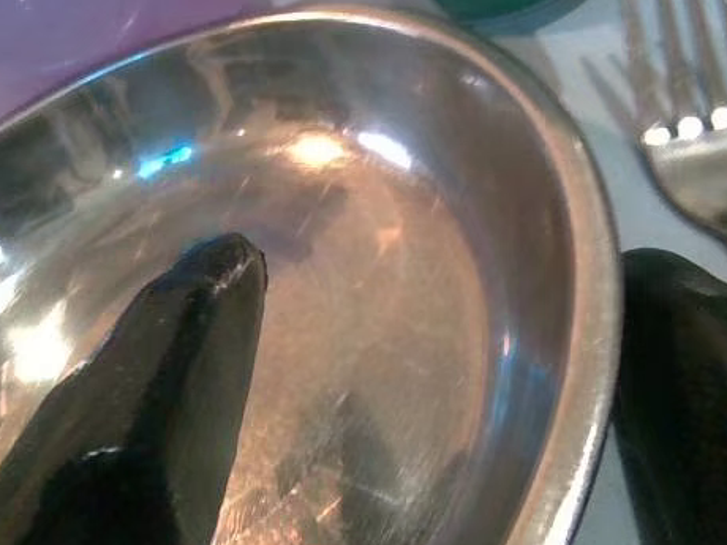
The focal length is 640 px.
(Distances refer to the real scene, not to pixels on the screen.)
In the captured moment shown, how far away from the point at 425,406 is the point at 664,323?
0.049m

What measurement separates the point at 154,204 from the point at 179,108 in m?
0.028

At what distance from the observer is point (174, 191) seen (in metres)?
0.178

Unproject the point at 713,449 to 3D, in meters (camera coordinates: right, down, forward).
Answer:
(0.037, 0.019, 0.068)

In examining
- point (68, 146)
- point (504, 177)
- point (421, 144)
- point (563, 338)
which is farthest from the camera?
point (68, 146)

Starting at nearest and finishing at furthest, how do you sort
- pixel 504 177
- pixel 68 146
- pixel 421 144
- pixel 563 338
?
1. pixel 563 338
2. pixel 504 177
3. pixel 421 144
4. pixel 68 146

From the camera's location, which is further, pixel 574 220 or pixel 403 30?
pixel 403 30

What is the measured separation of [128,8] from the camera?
6.32 inches

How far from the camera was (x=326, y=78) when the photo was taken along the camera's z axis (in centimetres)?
15.1

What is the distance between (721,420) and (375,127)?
103mm

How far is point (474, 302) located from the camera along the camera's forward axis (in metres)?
0.123

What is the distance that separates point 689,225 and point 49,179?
15.9 centimetres

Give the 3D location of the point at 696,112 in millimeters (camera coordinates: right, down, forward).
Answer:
(66, -32, 124)

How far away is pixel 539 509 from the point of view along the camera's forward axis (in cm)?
6.8

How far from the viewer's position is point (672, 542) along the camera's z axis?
0.076 metres

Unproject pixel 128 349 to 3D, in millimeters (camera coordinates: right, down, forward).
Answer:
(-25, 8, 68)

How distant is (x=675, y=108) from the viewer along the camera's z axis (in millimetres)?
126

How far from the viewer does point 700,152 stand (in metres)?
0.119

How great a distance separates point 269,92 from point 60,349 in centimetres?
8.7

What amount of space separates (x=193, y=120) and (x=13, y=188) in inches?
2.04

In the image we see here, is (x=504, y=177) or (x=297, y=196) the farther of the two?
(x=297, y=196)

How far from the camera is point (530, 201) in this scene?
0.108m

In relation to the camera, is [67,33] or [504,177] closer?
[504,177]
